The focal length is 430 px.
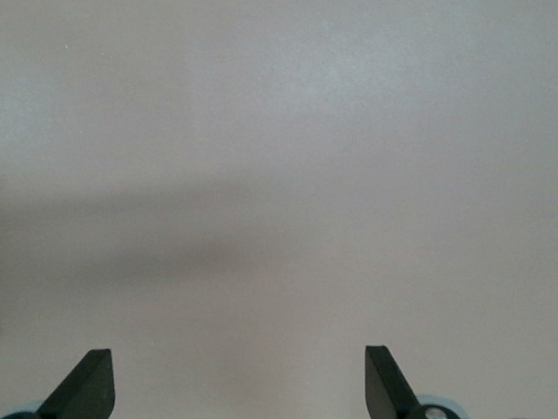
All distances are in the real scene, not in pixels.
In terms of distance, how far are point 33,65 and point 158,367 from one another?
1.567ft

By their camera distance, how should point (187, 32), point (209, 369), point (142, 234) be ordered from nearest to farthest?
1. point (187, 32)
2. point (142, 234)
3. point (209, 369)

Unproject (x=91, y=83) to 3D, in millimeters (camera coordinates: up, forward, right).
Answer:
(174, 579, -259)

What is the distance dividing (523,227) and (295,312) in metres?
0.354

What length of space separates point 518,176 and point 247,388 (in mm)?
512

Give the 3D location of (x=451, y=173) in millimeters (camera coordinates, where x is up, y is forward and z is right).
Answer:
(51, 609, 243)

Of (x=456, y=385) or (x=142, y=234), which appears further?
(x=456, y=385)

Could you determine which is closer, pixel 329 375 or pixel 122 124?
pixel 122 124

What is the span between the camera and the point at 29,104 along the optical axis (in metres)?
0.584

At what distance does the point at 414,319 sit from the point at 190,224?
1.193ft

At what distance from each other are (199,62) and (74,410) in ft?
1.723

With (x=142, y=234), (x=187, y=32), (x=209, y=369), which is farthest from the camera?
(x=209, y=369)

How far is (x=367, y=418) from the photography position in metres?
0.687

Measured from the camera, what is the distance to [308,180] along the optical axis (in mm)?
609

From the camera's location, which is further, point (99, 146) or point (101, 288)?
point (101, 288)

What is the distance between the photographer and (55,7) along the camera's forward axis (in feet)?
1.832

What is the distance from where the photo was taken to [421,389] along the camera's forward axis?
67.7 centimetres

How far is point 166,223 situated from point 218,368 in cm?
24.2

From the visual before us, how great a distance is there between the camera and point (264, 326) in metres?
0.654

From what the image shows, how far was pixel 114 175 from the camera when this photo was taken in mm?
606

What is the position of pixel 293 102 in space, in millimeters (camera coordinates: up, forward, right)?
(147, 587, 20)

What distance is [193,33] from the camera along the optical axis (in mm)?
568

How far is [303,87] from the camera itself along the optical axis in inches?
22.95
